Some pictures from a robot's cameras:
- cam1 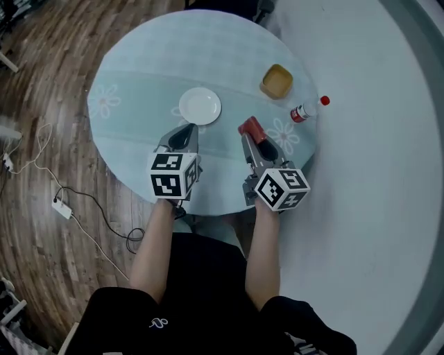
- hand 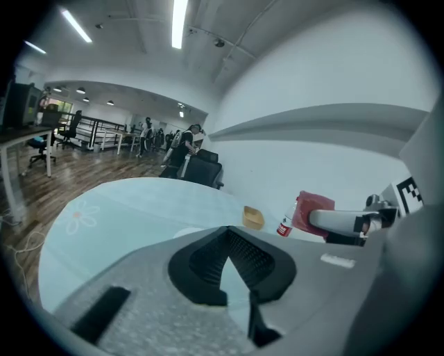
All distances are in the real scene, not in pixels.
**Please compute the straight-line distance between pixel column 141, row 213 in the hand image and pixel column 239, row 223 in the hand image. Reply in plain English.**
The vector from pixel column 141, row 213 in the hand image to pixel column 239, row 223 in the hand image has a length of 42.0 cm.

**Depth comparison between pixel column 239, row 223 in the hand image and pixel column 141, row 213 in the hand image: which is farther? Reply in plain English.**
Between pixel column 239, row 223 in the hand image and pixel column 141, row 213 in the hand image, the object deeper in the scene is pixel column 239, row 223 in the hand image.

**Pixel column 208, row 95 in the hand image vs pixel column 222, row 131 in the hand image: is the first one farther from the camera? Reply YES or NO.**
YES.

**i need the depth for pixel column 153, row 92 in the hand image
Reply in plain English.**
The distance between the lens and pixel column 153, row 92 in the hand image is 210.6 cm.

